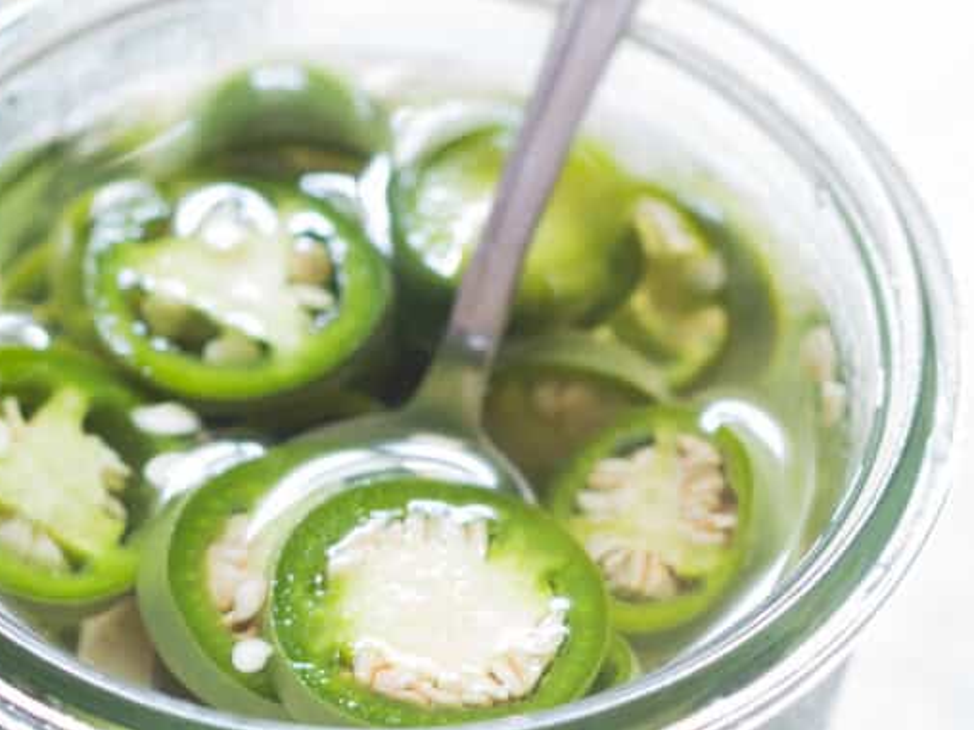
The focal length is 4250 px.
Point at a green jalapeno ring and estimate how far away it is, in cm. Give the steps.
Location: (445, 564)
Endpoints: (271, 608), (606, 608)
Apparent span = 606 − 271 = 335 px
Actual span ≈ 2.6 cm
Distance = focal length × actual span ÷ apparent span = 4250 × 2.6 ÷ 335 = 33.0 cm
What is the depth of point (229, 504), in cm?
34.1
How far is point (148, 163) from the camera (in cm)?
37.6
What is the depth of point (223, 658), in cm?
33.1
